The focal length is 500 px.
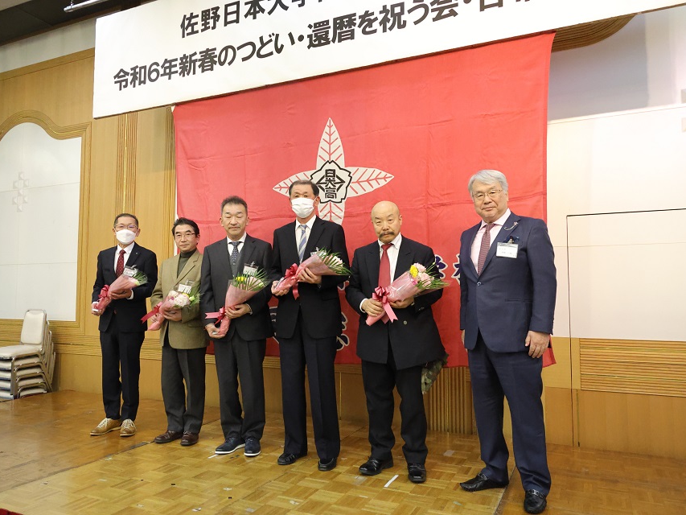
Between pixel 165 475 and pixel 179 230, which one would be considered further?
pixel 179 230

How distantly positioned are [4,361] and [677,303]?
600 centimetres

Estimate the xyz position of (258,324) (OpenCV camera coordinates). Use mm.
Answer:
(-540, 429, 3176)

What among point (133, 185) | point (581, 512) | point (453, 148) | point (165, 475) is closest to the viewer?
point (581, 512)

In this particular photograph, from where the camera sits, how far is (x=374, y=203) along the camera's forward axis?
3568 millimetres

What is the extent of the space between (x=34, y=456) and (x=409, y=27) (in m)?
3.70

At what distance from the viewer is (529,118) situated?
309 cm

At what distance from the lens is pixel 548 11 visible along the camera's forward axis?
2888 millimetres

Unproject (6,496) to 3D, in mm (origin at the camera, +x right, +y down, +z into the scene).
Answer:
(-1729, 1230, 2539)

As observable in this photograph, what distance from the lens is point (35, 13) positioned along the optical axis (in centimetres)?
569

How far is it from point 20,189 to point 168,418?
4.28 meters

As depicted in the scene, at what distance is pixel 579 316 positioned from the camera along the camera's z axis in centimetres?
342

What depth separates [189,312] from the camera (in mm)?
3337

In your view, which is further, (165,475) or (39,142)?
(39,142)

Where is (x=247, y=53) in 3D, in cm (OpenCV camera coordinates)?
(-73, -156, 380)

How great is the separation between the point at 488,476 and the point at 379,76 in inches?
105

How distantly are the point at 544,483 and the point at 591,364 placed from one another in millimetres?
1260

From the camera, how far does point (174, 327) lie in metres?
3.38

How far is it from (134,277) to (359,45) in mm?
2241

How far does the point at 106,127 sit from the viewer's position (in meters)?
5.50

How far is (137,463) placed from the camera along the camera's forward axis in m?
3.00

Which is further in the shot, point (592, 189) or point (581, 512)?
point (592, 189)

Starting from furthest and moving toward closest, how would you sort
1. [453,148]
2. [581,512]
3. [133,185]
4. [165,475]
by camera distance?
[133,185] → [453,148] → [165,475] → [581,512]
